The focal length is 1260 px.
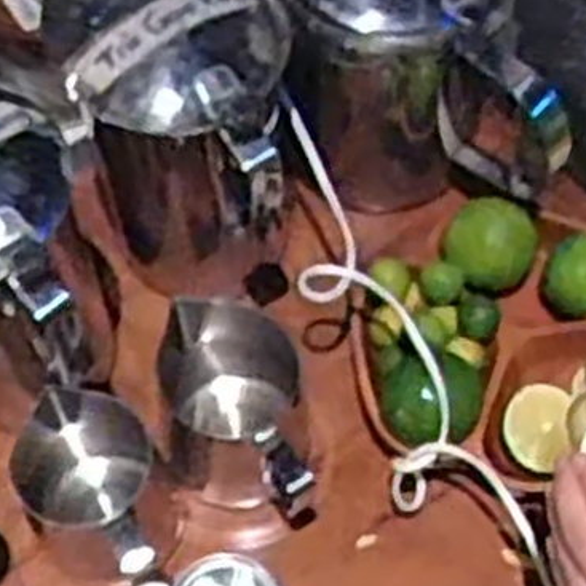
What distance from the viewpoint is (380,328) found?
76.6 centimetres

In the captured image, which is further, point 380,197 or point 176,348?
point 380,197

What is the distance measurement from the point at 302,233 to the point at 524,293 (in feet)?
0.468

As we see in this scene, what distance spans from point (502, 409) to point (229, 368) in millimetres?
167

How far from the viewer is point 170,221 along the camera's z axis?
80.5 centimetres

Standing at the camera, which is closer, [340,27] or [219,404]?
[340,27]

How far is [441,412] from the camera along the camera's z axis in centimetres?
68.7

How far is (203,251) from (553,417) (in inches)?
9.59

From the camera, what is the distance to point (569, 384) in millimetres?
761

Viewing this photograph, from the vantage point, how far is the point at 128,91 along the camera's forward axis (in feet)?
2.102

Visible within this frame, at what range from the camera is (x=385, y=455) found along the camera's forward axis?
753 millimetres

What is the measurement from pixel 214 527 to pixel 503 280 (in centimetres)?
23.3

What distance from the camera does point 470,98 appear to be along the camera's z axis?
2.551 ft

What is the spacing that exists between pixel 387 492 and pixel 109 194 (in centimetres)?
25.8

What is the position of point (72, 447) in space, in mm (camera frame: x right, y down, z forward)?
(-127, 90, 727)

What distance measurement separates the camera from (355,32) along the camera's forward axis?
2.319 ft

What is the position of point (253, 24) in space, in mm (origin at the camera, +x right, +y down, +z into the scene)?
(-21, -140, 673)

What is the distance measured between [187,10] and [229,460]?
0.778 feet

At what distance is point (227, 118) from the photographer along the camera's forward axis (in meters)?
0.639

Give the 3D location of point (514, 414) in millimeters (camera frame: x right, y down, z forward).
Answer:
(131, 71, 733)
